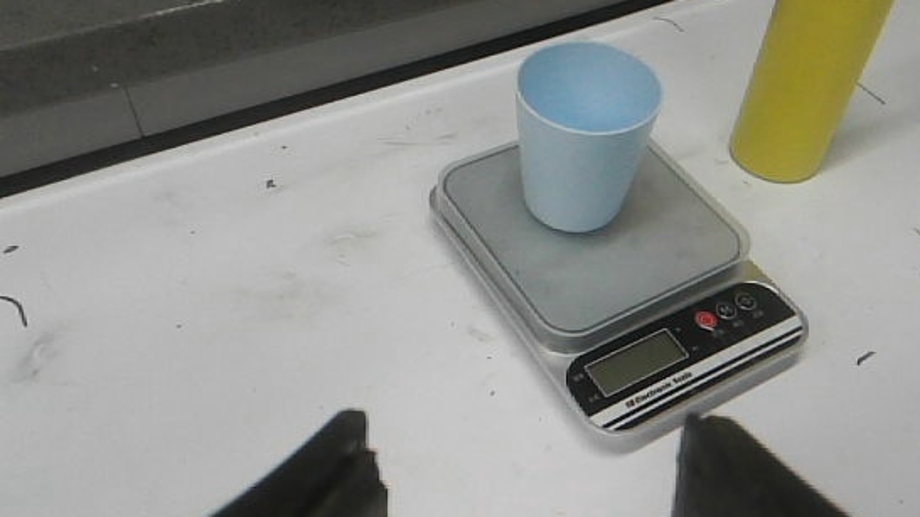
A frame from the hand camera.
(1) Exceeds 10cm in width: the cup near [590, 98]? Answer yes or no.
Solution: No.
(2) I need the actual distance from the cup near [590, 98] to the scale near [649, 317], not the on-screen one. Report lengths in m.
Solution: ~0.124m.
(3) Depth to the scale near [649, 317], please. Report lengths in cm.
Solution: ~44.6cm.
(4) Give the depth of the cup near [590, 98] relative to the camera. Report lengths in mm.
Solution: ~452mm.
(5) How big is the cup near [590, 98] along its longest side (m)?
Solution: ~0.099m.
